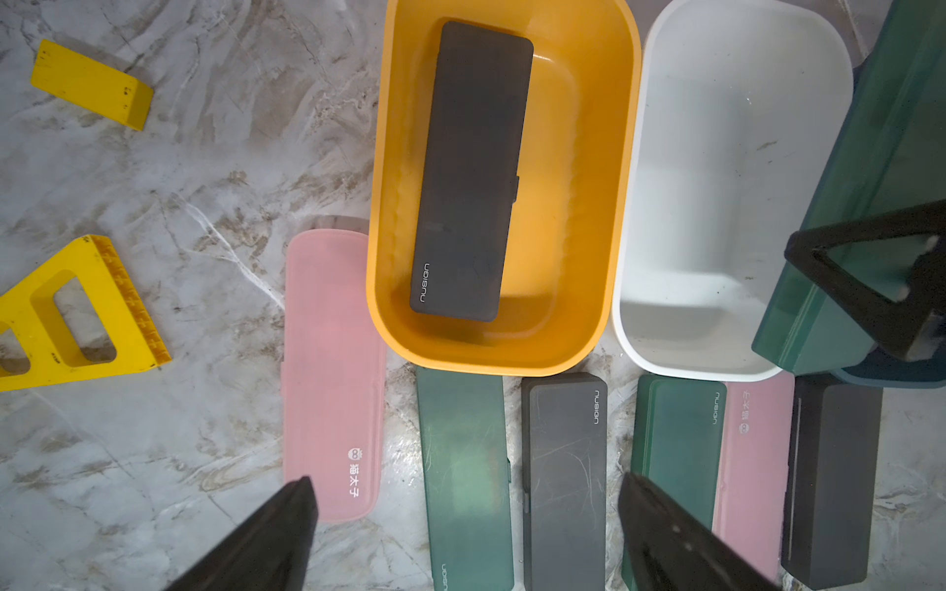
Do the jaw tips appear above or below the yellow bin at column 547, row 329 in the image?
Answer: Below.
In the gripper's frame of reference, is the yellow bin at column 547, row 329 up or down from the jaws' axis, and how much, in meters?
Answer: 0.052 meters down.
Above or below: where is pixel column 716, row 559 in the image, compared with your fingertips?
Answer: Below.
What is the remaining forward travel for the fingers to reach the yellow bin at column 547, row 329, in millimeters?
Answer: 174 millimeters.
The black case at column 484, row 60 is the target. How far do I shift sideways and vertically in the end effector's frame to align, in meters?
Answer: 0.012 meters to the right, 0.128 meters up.
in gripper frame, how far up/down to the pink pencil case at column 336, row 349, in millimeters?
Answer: 56 millimeters down.
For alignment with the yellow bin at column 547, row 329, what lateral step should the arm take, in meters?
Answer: 0.065 meters to the right.
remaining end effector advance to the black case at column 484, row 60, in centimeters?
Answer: 21.9 centimeters.
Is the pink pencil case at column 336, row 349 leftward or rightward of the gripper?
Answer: Left.
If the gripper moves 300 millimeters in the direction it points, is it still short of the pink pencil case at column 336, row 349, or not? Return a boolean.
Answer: False
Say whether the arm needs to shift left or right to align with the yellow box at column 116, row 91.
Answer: Left.
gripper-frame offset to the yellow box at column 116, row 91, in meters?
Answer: 0.237 meters to the left, 0.109 meters up, 0.199 meters forward.
